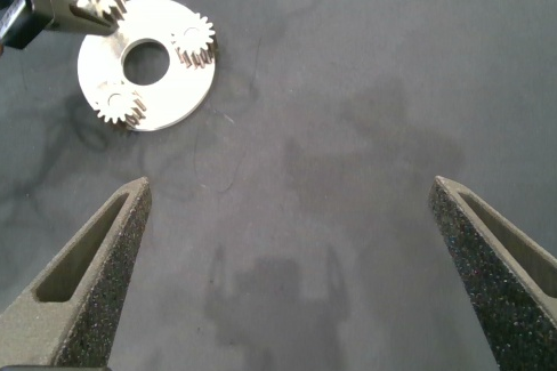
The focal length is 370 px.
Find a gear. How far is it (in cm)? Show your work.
Pixel: (194, 38)
Edges: (187, 23), (207, 63)
Size in pixels = √((207 - 187)² + (63 - 23)²) = 45 px
Real size ≈ 4.3 cm
Distance = focal length × real size / size in pixels = 370 × 4.3 / 45 = 35.4 cm
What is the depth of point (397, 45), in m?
0.365
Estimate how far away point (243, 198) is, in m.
0.355
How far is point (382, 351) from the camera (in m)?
0.334
